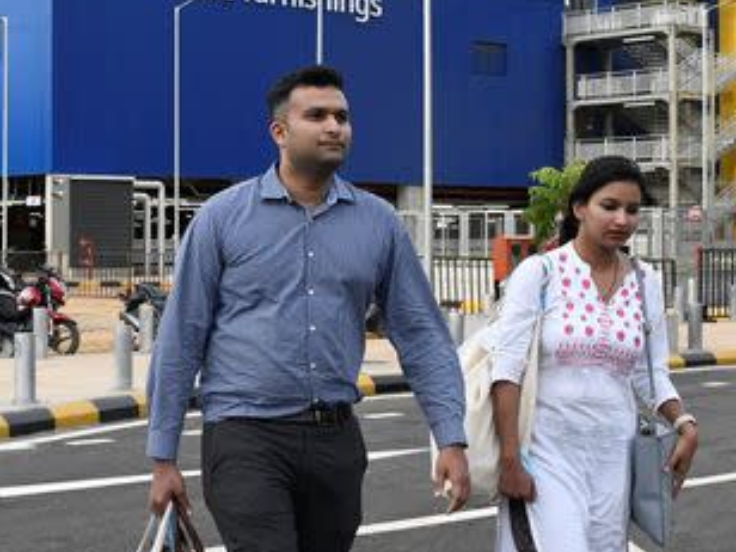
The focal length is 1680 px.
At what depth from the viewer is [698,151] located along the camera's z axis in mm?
60820

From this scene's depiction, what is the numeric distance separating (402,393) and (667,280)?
45.7 ft

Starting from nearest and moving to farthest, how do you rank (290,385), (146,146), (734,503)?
(290,385), (734,503), (146,146)

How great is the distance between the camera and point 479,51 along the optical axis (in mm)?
61779

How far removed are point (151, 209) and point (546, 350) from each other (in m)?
51.2

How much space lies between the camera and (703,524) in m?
9.10

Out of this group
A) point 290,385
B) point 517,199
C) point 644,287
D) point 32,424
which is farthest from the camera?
point 517,199

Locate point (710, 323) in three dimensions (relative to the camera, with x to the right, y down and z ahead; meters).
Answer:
(6.56, 0.92, 32.34)

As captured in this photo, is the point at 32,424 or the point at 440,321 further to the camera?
the point at 32,424

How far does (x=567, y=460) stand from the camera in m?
4.67

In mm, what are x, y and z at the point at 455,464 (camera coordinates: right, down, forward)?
(228, 495, 4402)

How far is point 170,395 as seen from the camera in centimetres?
424

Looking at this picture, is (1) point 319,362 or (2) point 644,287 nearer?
(1) point 319,362

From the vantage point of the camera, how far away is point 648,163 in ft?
200

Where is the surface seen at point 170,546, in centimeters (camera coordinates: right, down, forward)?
(-48, 66, 406)

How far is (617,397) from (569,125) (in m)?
59.8

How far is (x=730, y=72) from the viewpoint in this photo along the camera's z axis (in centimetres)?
6203

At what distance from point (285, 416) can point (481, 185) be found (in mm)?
58164

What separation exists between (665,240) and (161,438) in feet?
98.7

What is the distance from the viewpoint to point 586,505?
4.64 metres

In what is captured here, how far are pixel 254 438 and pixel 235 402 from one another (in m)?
0.11

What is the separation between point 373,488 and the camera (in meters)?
10.5

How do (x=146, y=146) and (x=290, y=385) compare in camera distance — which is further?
(x=146, y=146)
